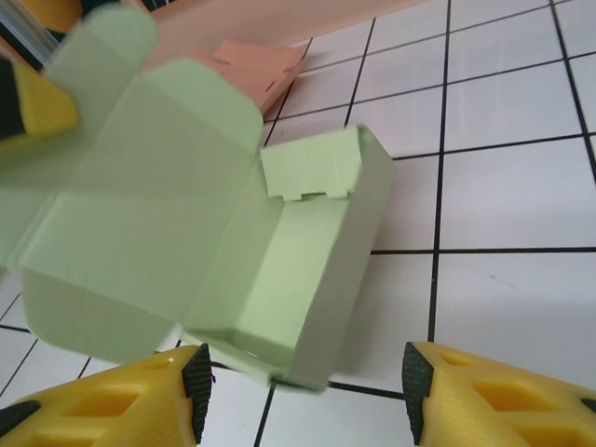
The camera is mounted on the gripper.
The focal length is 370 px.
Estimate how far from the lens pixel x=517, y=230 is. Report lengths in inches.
9.6 in.
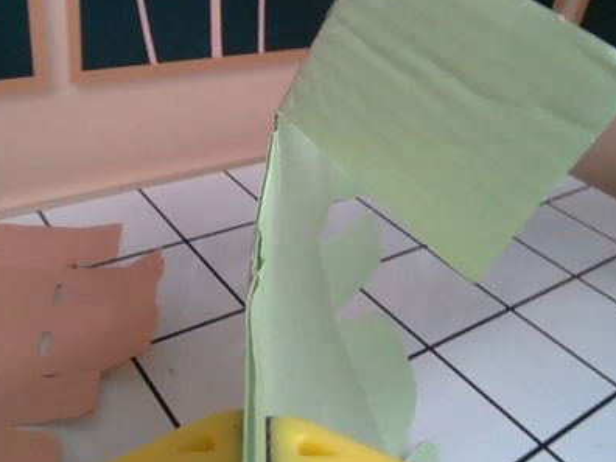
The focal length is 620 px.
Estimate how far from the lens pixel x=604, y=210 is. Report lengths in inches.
28.2 in.
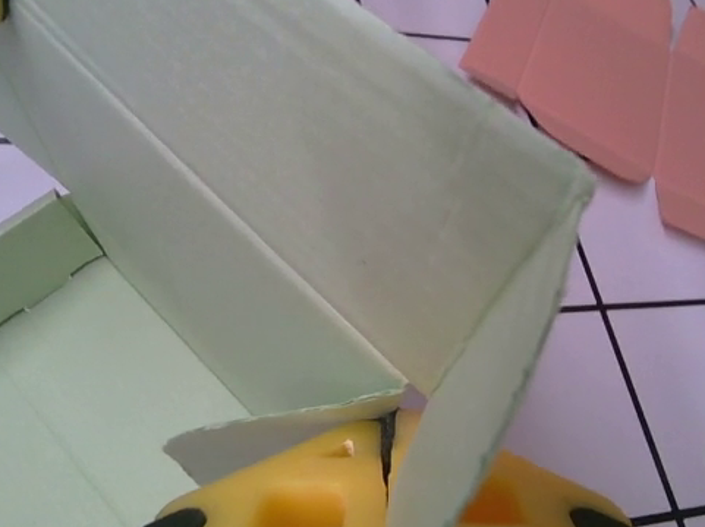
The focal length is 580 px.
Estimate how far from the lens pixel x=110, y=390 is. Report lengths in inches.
9.0 in.
